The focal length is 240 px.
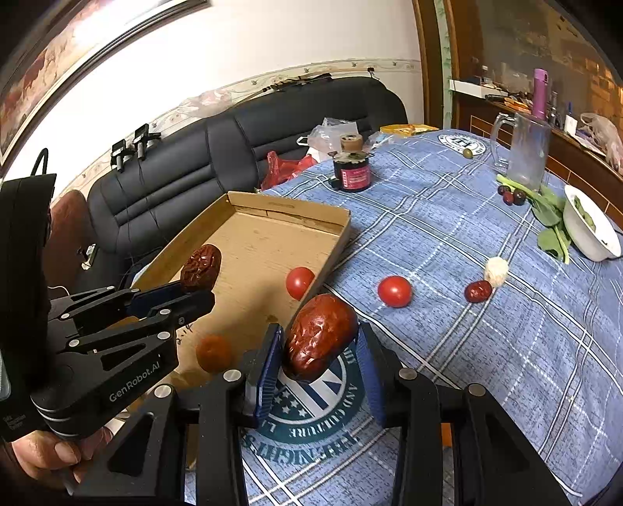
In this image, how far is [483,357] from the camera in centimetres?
16.7

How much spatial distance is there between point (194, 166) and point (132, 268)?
0.603 m

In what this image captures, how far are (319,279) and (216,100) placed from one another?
1103 millimetres

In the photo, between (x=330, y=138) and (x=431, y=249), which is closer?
(x=431, y=249)

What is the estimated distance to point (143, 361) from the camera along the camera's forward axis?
7.6 cm

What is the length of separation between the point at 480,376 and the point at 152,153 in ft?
4.404

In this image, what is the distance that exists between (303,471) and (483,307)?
22.1cm

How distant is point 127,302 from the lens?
0.432 ft

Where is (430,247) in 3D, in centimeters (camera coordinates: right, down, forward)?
(13.4, -2.4, 26.4)

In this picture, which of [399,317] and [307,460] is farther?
[399,317]

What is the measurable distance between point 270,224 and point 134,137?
3.810 feet

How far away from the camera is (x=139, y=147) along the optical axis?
2.681 feet

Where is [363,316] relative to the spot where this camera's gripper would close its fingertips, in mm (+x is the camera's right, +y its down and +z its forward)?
(41, 9, 91)

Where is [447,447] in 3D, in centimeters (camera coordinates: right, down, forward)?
(9.7, 13.4, 12.2)

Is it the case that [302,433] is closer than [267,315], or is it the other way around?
[302,433]

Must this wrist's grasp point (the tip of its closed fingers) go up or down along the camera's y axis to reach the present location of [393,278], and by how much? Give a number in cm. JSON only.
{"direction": "up", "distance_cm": 2.7}

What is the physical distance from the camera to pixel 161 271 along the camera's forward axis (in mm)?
270

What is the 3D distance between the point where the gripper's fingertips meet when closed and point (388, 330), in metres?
0.100

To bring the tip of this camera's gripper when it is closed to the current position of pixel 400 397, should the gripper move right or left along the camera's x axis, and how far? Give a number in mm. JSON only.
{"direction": "right", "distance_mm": 27}

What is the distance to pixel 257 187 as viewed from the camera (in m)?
1.031

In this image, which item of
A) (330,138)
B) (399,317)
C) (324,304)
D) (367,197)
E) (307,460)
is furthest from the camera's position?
(330,138)

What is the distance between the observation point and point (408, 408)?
6.4 cm

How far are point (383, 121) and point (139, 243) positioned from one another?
1423 millimetres

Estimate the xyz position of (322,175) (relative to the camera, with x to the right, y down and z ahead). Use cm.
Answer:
(0.8, -16.4, 40.1)

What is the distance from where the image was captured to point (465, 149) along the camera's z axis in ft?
1.334

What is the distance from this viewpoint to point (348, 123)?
800 millimetres

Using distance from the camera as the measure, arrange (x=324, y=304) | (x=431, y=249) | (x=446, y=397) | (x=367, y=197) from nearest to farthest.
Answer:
1. (x=446, y=397)
2. (x=324, y=304)
3. (x=431, y=249)
4. (x=367, y=197)
